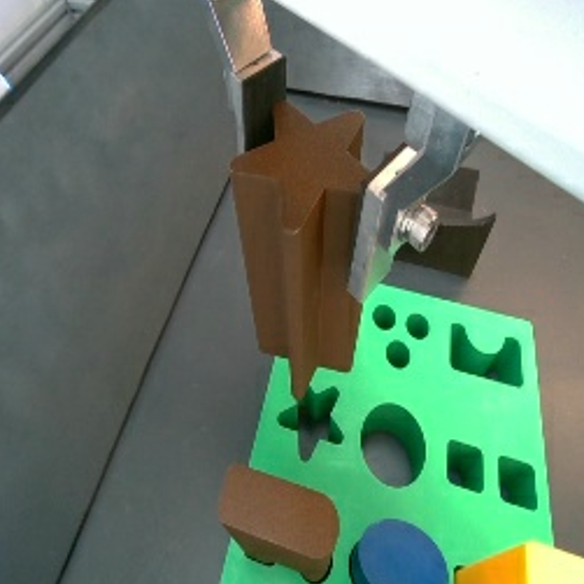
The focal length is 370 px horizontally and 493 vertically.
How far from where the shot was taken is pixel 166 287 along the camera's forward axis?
1.370 ft

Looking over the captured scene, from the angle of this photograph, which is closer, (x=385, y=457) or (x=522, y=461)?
(x=522, y=461)

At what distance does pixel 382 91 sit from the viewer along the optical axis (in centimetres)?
56.8

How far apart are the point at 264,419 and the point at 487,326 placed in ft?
0.714

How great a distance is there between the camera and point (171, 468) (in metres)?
0.345

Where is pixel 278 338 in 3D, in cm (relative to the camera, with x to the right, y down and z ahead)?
(-0.7, 1.7, 17.4)

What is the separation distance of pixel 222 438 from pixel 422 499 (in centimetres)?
18.6

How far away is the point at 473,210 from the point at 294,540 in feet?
1.367

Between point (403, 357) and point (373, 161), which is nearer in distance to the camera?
point (403, 357)

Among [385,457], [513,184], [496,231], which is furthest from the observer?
[513,184]

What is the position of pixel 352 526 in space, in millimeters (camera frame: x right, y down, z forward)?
(45, 133, 273)

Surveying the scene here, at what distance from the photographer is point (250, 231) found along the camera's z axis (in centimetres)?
14.2

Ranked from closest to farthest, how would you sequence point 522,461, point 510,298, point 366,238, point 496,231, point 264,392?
point 366,238
point 522,461
point 264,392
point 510,298
point 496,231

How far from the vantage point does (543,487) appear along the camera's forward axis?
28.0cm

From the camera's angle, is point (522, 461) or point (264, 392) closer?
point (522, 461)

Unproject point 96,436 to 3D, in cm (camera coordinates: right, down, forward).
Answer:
(-18.6, 10.3, 34.1)

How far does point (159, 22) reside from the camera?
0.468m

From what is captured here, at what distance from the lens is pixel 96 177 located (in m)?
0.380

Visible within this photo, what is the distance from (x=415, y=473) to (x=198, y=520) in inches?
7.66

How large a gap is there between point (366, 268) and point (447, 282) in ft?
1.120

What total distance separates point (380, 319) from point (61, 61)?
38.8cm

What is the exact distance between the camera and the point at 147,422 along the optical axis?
366mm

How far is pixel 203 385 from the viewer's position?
1.253 ft
